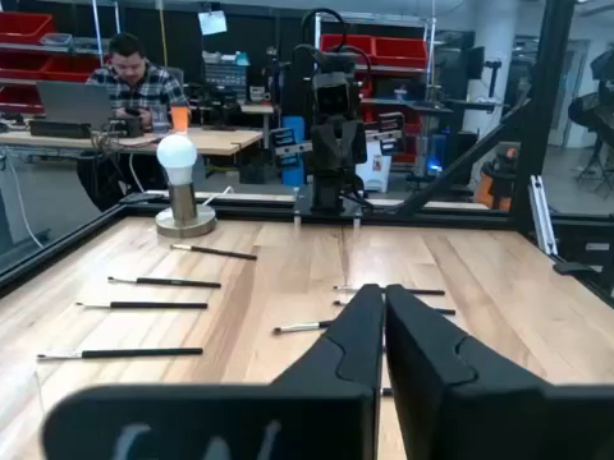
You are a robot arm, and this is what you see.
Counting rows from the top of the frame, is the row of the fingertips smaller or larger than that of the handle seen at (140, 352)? smaller
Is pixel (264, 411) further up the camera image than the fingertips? nope
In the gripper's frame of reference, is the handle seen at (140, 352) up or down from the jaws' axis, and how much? down by 0.179 m
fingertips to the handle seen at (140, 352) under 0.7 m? yep
